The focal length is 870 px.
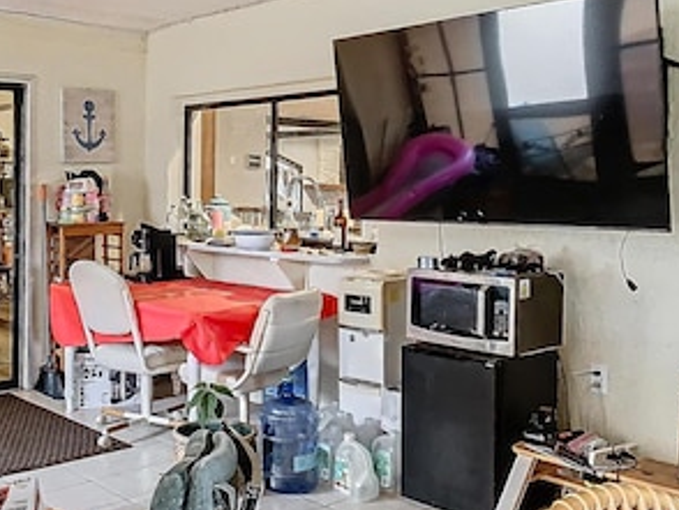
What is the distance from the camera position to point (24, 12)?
17.7ft

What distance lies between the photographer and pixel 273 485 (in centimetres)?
421

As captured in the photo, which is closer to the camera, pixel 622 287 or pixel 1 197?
pixel 622 287

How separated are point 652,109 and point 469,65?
741 millimetres

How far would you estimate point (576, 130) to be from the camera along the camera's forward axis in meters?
3.52

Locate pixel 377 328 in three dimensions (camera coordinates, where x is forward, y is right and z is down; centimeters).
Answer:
(439, 17, 36)

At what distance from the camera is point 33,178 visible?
5658 mm

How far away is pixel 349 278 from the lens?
4471mm

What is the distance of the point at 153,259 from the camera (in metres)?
5.66

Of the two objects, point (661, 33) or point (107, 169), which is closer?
point (661, 33)

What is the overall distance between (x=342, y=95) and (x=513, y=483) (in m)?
1.87

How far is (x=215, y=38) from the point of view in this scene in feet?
18.4

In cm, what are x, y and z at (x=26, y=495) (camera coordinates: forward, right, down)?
(183, -67, 52)

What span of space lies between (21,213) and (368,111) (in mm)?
2777

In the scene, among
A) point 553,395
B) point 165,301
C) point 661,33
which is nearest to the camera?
point 661,33

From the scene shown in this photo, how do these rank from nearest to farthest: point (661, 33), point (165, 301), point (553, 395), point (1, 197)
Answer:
point (661, 33) < point (553, 395) < point (165, 301) < point (1, 197)

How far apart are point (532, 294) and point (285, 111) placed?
2.23 metres

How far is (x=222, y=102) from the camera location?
18.9ft

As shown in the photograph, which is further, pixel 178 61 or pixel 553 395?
pixel 178 61

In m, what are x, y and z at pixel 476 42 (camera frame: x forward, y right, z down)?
(3.67, 0.55, -0.87)

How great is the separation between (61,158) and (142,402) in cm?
190

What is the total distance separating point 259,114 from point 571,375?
254 centimetres

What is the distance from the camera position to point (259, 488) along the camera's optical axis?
1.86 m
